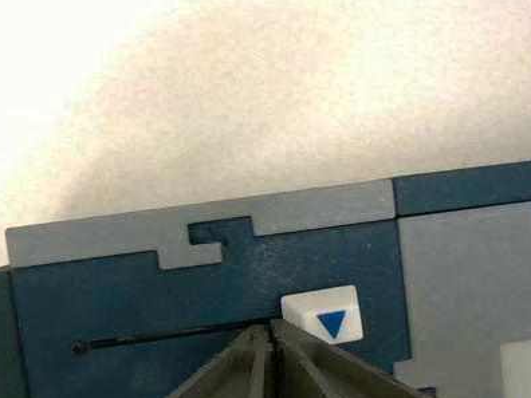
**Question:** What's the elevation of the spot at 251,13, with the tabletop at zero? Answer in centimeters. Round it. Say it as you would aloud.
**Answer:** zero centimetres

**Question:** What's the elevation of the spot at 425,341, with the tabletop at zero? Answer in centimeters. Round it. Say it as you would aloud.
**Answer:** nine centimetres

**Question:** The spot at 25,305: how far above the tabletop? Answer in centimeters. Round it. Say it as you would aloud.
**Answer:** nine centimetres

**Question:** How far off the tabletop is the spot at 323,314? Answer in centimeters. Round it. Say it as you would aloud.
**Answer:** nine centimetres

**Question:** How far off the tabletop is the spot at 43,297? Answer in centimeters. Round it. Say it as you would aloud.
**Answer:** nine centimetres

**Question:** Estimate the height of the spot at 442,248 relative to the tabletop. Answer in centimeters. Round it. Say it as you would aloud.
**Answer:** nine centimetres

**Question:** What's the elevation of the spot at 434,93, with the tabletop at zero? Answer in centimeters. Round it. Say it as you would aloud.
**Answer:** zero centimetres

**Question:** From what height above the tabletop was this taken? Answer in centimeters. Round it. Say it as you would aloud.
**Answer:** twenty-three centimetres

